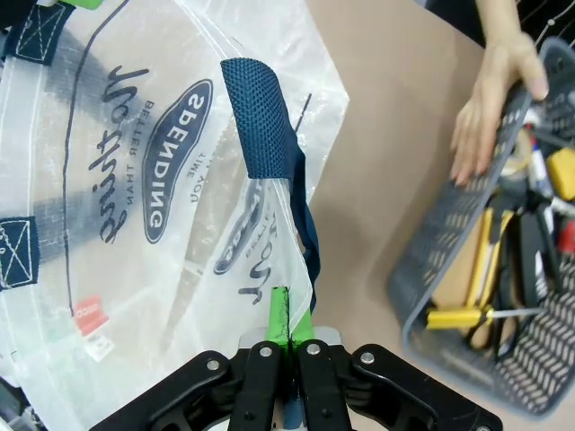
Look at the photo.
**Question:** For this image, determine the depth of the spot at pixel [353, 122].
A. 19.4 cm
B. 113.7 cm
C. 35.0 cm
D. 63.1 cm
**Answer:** C

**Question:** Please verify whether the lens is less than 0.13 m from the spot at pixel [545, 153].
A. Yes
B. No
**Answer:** B

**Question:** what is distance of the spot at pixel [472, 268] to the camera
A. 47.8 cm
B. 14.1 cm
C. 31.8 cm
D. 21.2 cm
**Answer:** C

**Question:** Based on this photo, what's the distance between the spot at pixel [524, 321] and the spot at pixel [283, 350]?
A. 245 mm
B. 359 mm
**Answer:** B

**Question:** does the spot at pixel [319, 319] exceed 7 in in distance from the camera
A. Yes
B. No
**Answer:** A

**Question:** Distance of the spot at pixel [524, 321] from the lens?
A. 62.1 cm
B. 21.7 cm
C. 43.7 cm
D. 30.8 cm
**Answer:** D

